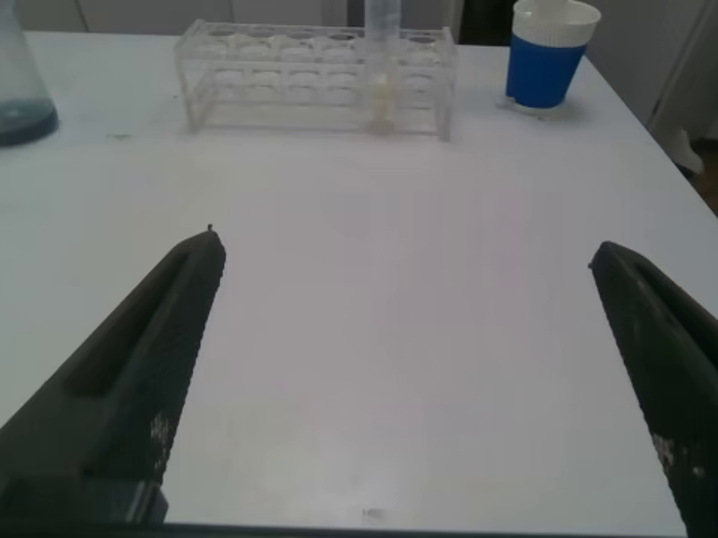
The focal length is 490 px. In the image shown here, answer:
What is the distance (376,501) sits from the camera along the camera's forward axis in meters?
0.216

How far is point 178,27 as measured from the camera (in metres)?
1.288

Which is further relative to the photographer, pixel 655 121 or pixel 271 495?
pixel 655 121

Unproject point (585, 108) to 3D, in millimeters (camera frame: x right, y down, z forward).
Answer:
(233, -165, 495)

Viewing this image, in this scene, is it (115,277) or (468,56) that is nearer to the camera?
(115,277)

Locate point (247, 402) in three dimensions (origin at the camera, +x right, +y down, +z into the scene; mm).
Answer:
(-57, 69, 250)

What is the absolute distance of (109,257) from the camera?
0.325 metres

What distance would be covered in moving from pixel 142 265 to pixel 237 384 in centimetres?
11.8

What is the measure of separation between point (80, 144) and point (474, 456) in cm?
41.2

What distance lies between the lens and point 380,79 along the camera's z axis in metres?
0.421

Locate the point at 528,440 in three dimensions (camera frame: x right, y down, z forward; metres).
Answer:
(0.084, 0.085, 0.237)

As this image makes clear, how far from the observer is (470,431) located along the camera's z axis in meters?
0.240

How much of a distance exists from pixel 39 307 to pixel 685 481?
0.327 metres

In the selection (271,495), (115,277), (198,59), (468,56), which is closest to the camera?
(271,495)

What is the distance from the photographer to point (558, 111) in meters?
0.489

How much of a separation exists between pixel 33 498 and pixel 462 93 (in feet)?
1.718

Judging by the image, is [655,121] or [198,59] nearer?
[198,59]

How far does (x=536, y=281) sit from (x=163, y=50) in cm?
52.4

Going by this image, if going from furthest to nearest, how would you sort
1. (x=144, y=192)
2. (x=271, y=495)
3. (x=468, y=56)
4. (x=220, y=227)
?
(x=468, y=56), (x=144, y=192), (x=220, y=227), (x=271, y=495)

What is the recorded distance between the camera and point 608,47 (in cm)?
139.2

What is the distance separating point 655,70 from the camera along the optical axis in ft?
4.560

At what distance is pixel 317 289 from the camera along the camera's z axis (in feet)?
1.005

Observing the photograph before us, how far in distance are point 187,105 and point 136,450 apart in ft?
1.335
